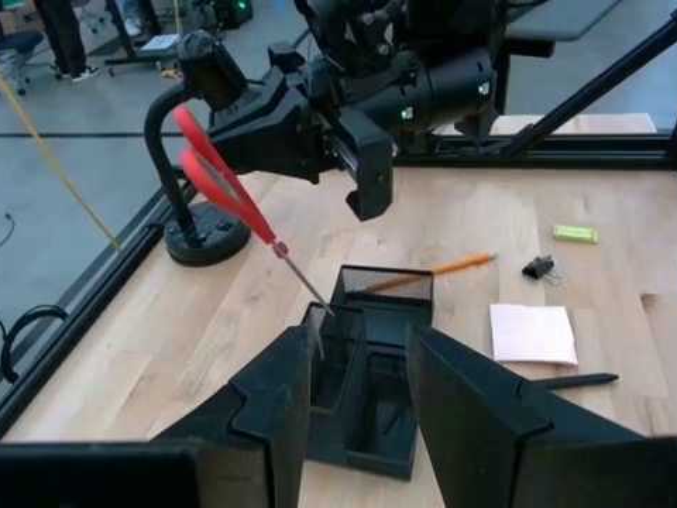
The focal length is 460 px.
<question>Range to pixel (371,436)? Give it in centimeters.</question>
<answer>41.4 cm</answer>
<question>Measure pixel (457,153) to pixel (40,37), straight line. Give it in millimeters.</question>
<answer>4934 mm</answer>
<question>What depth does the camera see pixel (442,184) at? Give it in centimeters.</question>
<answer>70.7 cm</answer>
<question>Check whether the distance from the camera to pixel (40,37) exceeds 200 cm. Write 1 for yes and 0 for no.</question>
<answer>1</answer>
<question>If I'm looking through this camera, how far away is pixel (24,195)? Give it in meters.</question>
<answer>2.674 m</answer>
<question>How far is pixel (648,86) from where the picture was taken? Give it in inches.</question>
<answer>101.7 in</answer>
